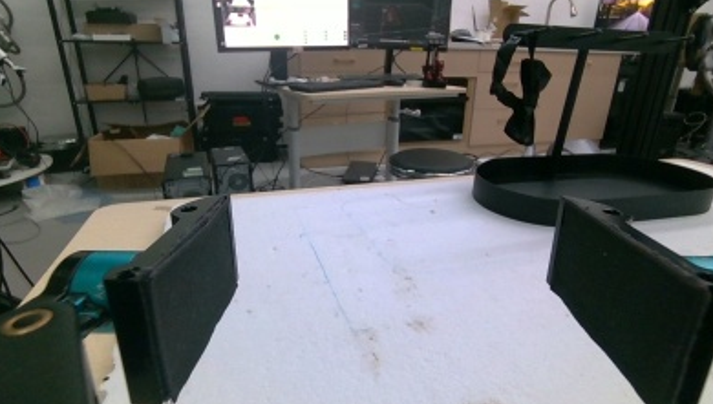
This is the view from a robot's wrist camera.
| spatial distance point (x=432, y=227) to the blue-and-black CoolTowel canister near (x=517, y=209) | not visible |
